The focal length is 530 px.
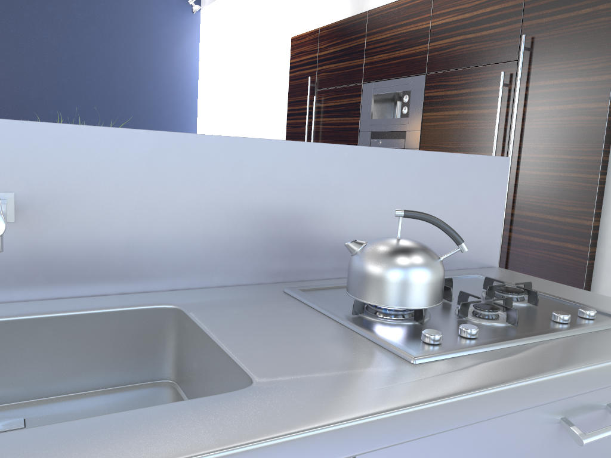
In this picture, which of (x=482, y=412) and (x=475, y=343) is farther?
(x=475, y=343)

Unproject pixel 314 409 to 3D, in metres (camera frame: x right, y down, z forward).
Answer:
(0.01, 0.26, 0.75)

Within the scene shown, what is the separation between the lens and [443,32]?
370 centimetres

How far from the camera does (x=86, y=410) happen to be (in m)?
1.08

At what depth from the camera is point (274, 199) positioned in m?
1.43

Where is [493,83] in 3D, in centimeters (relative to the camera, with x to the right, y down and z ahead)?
(118, -91, 333)

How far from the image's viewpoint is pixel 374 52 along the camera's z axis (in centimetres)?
439

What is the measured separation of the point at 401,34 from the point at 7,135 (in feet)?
11.6

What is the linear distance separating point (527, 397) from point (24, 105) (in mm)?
7174

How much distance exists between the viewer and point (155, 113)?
292 inches

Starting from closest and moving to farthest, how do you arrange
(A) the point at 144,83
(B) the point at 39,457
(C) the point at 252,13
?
1. (B) the point at 39,457
2. (C) the point at 252,13
3. (A) the point at 144,83

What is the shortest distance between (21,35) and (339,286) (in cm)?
671

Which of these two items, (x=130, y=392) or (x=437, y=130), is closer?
(x=130, y=392)

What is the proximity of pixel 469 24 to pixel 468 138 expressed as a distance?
0.74 metres

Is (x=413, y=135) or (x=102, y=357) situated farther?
(x=413, y=135)

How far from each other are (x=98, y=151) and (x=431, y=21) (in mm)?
3222

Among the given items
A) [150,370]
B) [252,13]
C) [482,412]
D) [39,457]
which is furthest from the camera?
[252,13]

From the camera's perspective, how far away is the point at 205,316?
1.14 metres

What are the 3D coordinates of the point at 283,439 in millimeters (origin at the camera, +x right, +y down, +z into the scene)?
(-28, 268, 672)

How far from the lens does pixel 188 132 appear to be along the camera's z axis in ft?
25.2

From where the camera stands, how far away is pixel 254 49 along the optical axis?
262 inches

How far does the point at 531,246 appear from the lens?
3.10m

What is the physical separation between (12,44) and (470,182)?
6.61 meters
